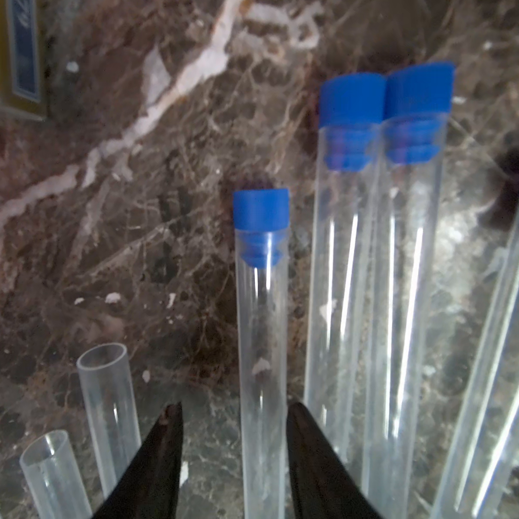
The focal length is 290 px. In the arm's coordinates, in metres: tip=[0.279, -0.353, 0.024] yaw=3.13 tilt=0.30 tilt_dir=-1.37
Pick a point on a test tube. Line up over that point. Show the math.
Test tube: pixel (262, 323)
Going straight down, the gripper lands at: (232, 399)
Error right in the picture ~ 0.010 m
Error up in the picture ~ 0.027 m
Picture right, in the arm's axes = (cos(yaw), sin(yaw)) = (cos(3.13), sin(3.13)) = (-1.000, 0.012)
Picture up, in the arm's axes = (-sin(yaw), cos(yaw)) = (-0.012, -1.000)
Move = error right * picture right + error up * picture up = 0.010 * (-1.000, 0.012) + 0.027 * (-0.012, -1.000) = (-0.010, -0.027) m
Target = tip + move = (0.279, -0.353) + (-0.010, -0.027) = (0.269, -0.380) m
Distance to move = sqrt((-0.010)**2 + (-0.027)**2) = 0.029 m
Lined up already (within 0.02 m)? 0.029 >= 0.02, so no
